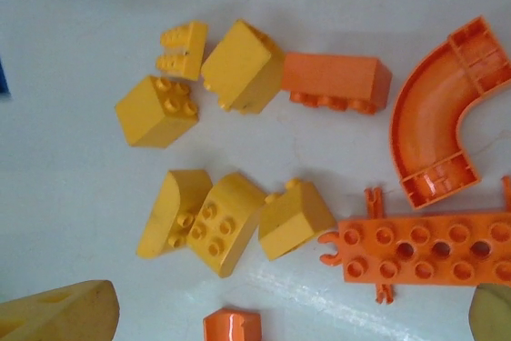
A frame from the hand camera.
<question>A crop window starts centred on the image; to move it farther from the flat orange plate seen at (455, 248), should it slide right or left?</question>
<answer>left</answer>
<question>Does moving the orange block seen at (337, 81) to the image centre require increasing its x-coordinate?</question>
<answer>no</answer>
